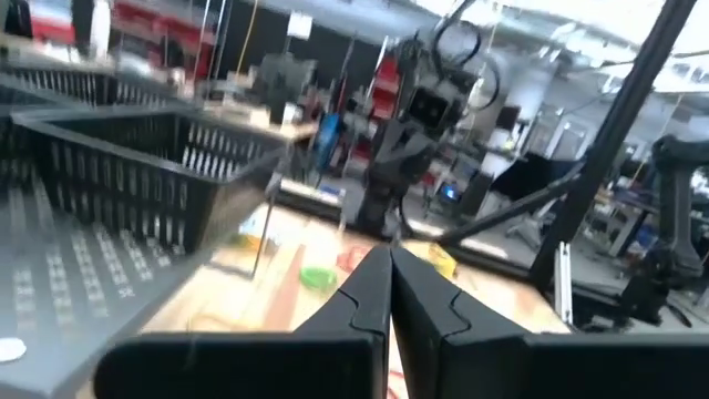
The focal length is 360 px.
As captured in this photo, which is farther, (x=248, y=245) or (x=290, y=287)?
(x=248, y=245)

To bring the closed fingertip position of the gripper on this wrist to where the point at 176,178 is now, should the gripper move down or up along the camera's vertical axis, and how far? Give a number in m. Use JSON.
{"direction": "up", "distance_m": 0.031}

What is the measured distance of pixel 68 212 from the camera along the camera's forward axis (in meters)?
0.202

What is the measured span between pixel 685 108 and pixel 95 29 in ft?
15.405

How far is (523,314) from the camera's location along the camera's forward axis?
0.598m

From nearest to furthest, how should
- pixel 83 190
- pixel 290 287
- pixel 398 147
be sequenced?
1. pixel 83 190
2. pixel 398 147
3. pixel 290 287

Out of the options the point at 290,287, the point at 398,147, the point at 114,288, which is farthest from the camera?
the point at 290,287

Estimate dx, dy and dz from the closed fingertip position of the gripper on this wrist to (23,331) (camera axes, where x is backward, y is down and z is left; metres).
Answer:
(-0.020, 0.028, 0.132)

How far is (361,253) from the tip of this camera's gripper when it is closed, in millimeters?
519

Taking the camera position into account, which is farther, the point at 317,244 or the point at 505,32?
the point at 505,32

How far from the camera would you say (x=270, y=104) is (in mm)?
1988

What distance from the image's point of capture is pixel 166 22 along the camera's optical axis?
11.231ft

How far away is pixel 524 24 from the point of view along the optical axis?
3.773 m

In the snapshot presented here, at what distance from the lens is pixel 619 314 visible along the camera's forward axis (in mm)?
731

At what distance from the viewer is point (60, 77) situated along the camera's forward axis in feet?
1.055

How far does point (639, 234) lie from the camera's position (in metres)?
3.799

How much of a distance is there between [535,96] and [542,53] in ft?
1.465

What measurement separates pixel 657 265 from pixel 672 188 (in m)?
0.158

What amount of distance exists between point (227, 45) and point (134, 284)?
13.728 feet

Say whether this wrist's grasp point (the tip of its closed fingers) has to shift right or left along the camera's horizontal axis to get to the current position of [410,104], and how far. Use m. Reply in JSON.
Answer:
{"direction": "right", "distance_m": 0.052}

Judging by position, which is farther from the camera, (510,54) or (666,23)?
(510,54)

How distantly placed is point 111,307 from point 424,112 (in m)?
0.355

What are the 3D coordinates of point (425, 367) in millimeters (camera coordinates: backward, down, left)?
(-69, 32, -13)

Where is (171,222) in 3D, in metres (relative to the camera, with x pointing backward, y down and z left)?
(-0.199, 0.011, 0.104)

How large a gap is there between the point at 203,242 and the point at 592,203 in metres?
0.699

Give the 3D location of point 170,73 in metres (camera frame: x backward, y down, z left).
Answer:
(-2.222, -0.806, 1.169)

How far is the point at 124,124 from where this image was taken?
0.256m
